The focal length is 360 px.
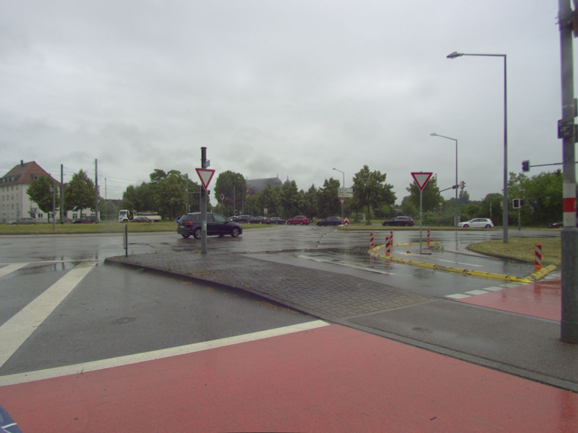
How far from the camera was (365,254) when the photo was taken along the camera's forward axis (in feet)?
51.7

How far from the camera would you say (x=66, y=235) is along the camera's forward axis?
23745 millimetres

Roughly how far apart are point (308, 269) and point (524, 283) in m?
4.69

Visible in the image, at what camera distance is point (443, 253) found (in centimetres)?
1642

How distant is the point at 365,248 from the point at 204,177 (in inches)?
301

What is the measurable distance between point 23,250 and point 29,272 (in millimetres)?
7357

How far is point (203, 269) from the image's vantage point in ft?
28.7

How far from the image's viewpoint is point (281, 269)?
8695mm

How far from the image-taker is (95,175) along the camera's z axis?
151 ft

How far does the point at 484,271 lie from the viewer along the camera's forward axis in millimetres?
9217

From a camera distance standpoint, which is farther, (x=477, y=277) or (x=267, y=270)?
(x=477, y=277)

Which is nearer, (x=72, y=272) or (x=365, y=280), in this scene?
(x=72, y=272)

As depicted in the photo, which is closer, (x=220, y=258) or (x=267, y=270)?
(x=267, y=270)

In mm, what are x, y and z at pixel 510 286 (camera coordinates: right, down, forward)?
(5248, 1619, 8946)

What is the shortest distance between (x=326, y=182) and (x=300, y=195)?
9.42 meters

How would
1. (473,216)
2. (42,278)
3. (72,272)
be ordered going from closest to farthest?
1. (42,278)
2. (72,272)
3. (473,216)

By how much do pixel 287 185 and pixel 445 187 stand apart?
216 ft

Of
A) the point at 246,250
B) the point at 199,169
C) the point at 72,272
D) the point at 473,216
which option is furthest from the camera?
the point at 473,216

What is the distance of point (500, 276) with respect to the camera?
8.71 metres

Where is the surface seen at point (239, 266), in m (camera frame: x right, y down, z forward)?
(-1.27, 1.24, 9.09)

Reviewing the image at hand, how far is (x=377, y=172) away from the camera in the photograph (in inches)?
2491

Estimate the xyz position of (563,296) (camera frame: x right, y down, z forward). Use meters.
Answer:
(6.88, 1.96, 9.55)

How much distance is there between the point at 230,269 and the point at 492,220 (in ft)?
164
